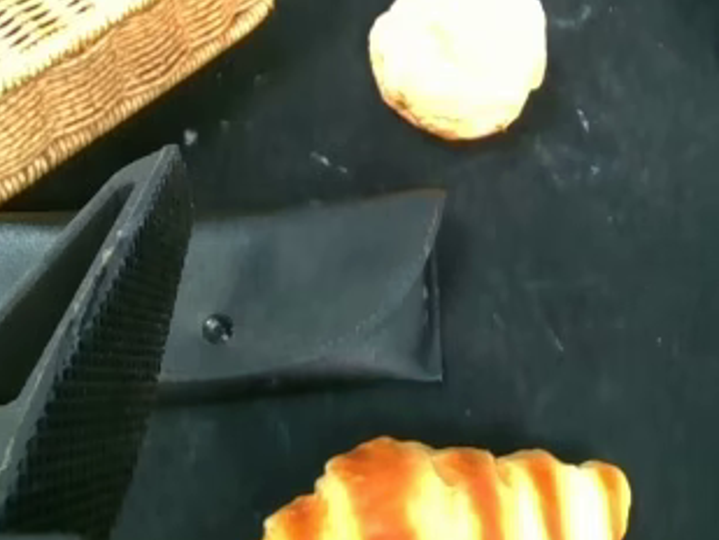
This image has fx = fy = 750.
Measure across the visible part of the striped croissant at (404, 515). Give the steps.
Actual size ~ 12.3 cm
Endpoints: (269, 519), (627, 511)
Apparent size = sqrt((627 - 269)**2 + (519 - 511)**2) = 358 px
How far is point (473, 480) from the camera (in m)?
0.24
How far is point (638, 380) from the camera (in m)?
0.30
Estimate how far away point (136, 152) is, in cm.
30.7
